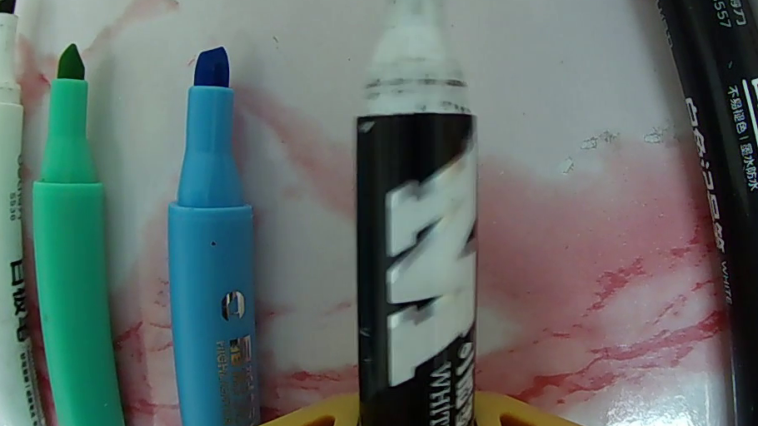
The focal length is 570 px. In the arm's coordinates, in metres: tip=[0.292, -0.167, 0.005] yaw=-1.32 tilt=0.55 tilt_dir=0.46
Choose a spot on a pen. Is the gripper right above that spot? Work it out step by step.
Pen: at (419, 206)
Spot straight below the gripper: (384, 395)
Error right in the image ≈ 0.008 m
Error up in the image ≈ 0.036 m
Image right, in the arm's axes = (cos(yaw), sin(yaw)) = (cos(-1.32), sin(-1.32)) = (0.248, -0.969)
Image up, in the arm's axes = (-sin(yaw), cos(yaw)) = (0.969, 0.248)
Move = error right · image right + error up · image up = 0.008 · (0.248, -0.969) + 0.036 · (0.969, 0.248) = (0.037, 0.001) m
New position = tip + move = (0.292, -0.167) + (0.037, 0.001) = (0.329, -0.166) m
Distance to move = √(0.037² + 0.001²) = 0.037 m
Lined up (within 0.02 m)? 0.037 ≥ 0.02, so no
